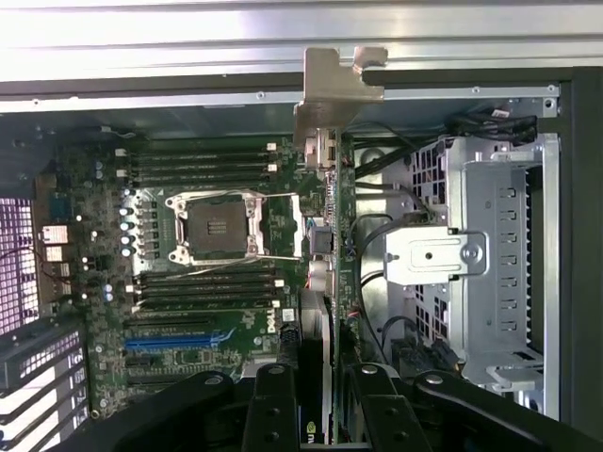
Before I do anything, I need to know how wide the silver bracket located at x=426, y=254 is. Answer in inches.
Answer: 1.9in
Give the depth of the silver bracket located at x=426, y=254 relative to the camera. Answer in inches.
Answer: 12.3in
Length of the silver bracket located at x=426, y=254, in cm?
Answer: 8.4cm
